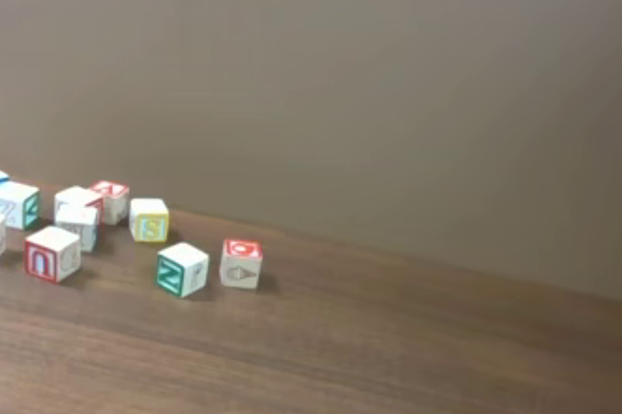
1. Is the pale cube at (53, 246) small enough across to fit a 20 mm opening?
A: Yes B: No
B
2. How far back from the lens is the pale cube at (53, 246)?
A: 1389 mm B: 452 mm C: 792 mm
B
